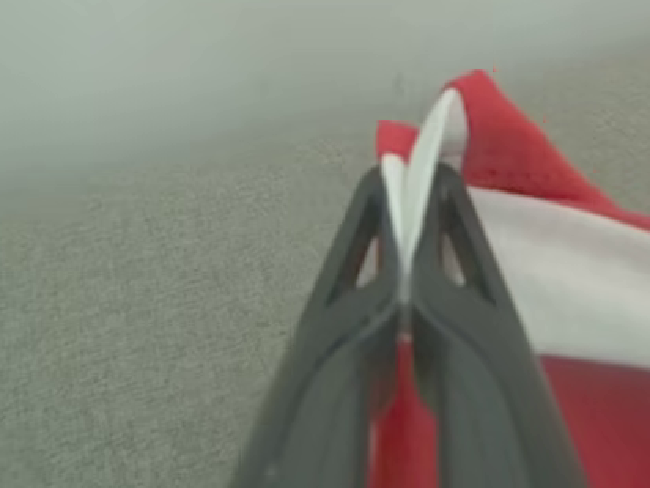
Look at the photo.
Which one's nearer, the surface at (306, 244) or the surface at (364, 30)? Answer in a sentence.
Of the surface at (306, 244) and the surface at (364, 30), nearest the camera position is the surface at (306, 244).
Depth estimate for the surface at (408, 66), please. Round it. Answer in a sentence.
The camera is separated from the surface at (408, 66) by 50 centimetres.
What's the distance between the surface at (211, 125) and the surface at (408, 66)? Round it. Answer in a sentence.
In the real scene, the surface at (211, 125) and the surface at (408, 66) are separated by 13 centimetres, point to point.
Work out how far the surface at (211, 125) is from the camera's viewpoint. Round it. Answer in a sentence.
Relative to the camera, the surface at (211, 125) sits at a depth of 47 centimetres.
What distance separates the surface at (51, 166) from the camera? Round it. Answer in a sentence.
Seen from the camera, the surface at (51, 166) lies at a depth of 45 centimetres.
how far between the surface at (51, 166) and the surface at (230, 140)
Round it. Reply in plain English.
Straight-line distance, the surface at (51, 166) to the surface at (230, 140): 10 centimetres.
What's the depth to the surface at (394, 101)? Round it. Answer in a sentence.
The z-distance from the camera to the surface at (394, 101) is 51 centimetres.
